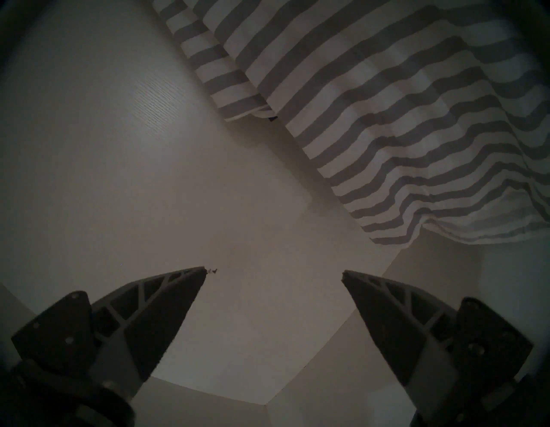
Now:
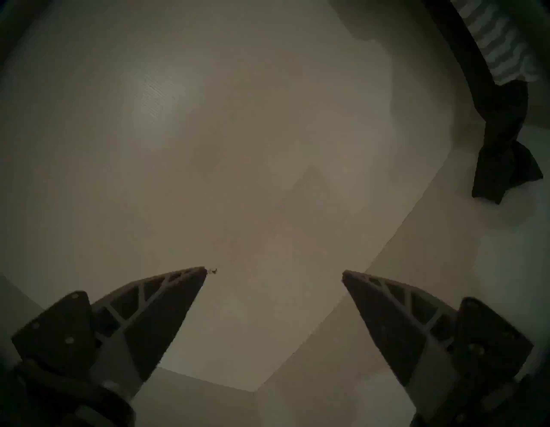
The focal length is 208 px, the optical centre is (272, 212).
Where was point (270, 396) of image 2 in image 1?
[282, 409]
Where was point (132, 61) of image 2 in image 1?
[149, 84]
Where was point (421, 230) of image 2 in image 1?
[428, 244]
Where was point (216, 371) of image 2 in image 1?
[229, 386]
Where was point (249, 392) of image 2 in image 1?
[261, 405]
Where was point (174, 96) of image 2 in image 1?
[192, 121]
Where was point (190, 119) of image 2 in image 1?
[208, 144]
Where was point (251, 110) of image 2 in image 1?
[267, 134]
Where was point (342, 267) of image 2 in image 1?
hidden
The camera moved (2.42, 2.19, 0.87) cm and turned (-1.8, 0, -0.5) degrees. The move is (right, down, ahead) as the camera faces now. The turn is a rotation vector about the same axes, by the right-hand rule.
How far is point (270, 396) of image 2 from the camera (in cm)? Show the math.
Match in image 1: (282, 409)
Lens distortion: too large to triangulate
Depth ≈ 42.7 cm
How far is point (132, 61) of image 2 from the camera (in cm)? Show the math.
Match in image 1: (149, 84)
Lens distortion: too large to triangulate
Depth ≈ 23.0 cm
